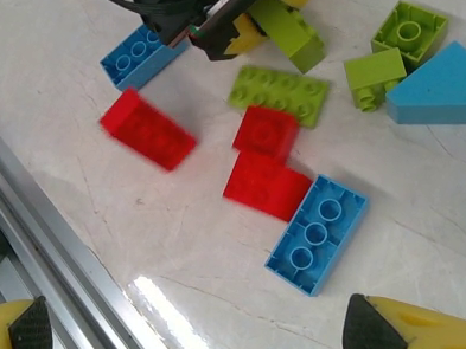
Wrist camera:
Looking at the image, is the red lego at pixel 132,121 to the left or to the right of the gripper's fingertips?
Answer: left
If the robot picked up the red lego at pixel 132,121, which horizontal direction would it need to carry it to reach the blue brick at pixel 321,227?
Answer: right
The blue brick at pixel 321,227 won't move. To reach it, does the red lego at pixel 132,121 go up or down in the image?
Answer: down
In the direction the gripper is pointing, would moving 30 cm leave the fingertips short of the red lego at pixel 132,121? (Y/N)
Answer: N.
